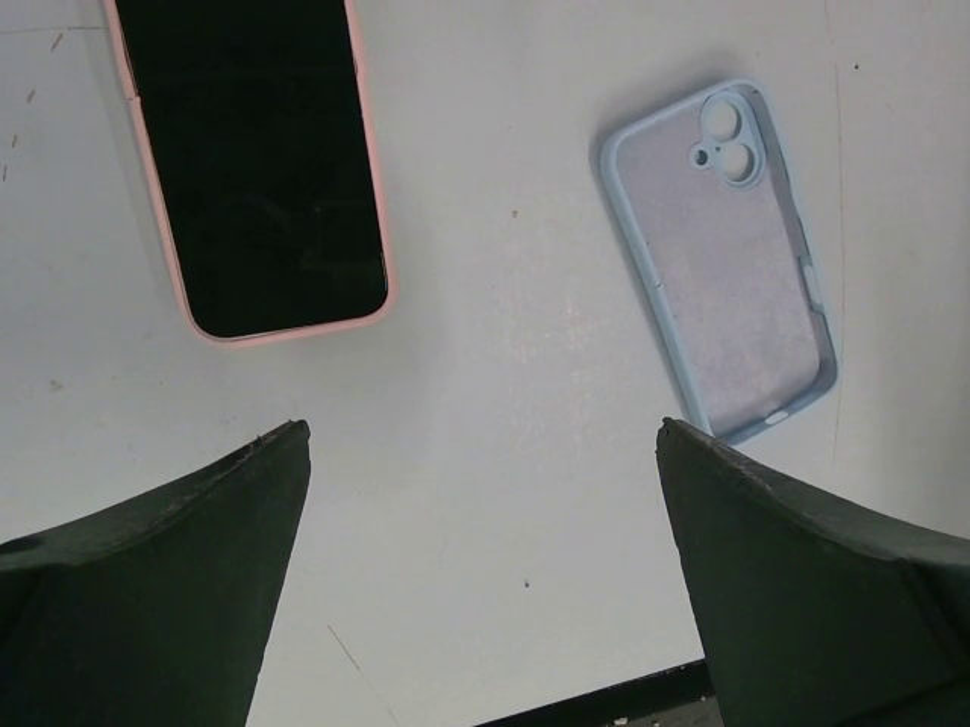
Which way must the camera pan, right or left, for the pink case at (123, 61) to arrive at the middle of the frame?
left
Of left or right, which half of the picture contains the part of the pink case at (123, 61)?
left
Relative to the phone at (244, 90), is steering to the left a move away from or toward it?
toward
